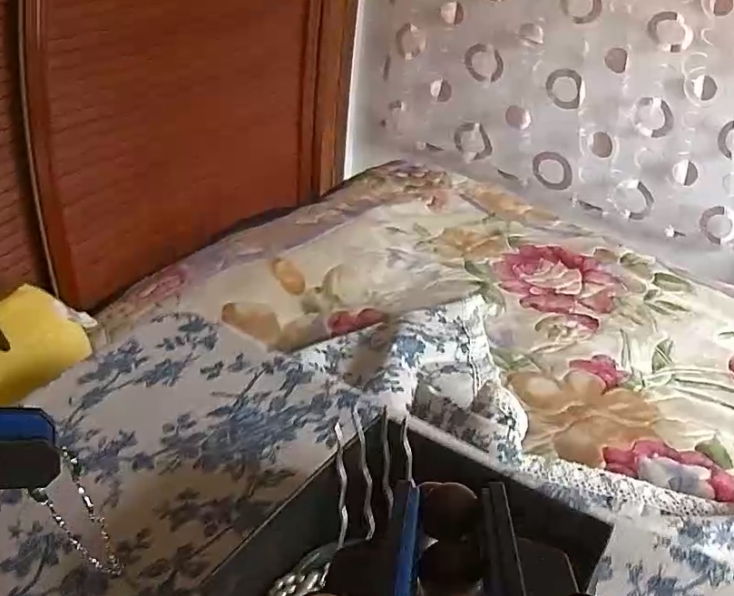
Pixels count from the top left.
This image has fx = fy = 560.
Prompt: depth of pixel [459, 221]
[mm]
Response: 1295 millimetres

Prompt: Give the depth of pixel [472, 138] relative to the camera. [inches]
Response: 83.0 inches

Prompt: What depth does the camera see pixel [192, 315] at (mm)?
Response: 451 millimetres

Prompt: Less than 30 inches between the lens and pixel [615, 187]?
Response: No

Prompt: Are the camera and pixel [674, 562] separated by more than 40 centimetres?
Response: No

